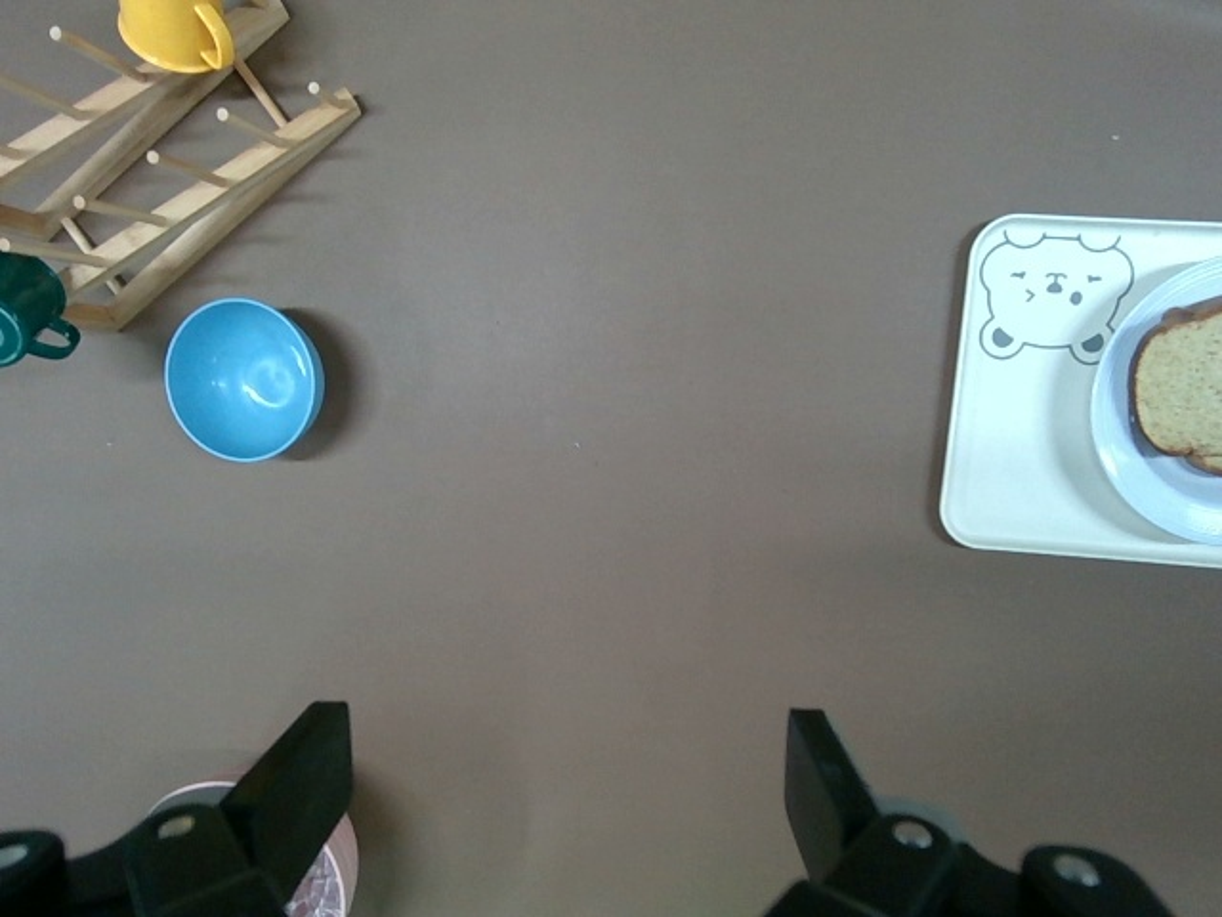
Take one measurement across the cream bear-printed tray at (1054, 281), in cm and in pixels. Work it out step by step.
Real size ≈ 26.8 cm
Edges: (1080, 554), (1096, 218)
Size in the image = √((1096 - 1080)² + (554 - 218)²) = 336 px
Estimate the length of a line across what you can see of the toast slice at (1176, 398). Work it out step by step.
Real size ≈ 10.7 cm
Edges: (1176, 308), (1176, 455)
Size in the image = 455 - 308 = 147 px
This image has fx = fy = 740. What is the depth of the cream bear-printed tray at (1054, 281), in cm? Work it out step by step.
Distance from the camera = focal length × real size / size in the image = 740 × 26.8 / 336 = 59.0 cm
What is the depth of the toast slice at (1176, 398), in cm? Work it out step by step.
Distance from the camera = focal length × real size / size in the image = 740 × 10.7 / 147 = 53.9 cm
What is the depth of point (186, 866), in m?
0.099
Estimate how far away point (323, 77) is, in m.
0.630
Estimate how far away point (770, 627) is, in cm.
64.1
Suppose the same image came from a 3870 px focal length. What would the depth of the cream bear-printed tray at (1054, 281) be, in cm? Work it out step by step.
Distance from the camera = focal length × real size / size in the image = 3870 × 26.8 / 336 = 308.7 cm
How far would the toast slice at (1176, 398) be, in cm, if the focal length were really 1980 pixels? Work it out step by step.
Distance from the camera = focal length × real size / size in the image = 1980 × 10.7 / 147 = 144.1 cm
